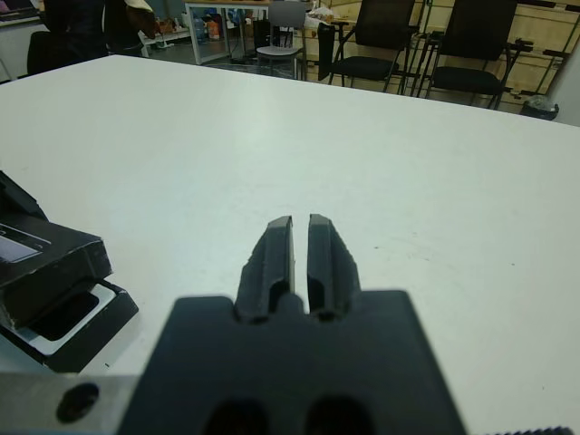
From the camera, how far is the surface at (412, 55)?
222.4 centimeters
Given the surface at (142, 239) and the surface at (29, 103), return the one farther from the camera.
the surface at (29, 103)
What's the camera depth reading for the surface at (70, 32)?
168.0 centimeters
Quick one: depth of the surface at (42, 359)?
12.7 centimeters
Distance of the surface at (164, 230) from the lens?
22.7 centimeters
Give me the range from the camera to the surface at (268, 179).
28.6 centimeters
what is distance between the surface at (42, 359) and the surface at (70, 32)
248.3 centimeters
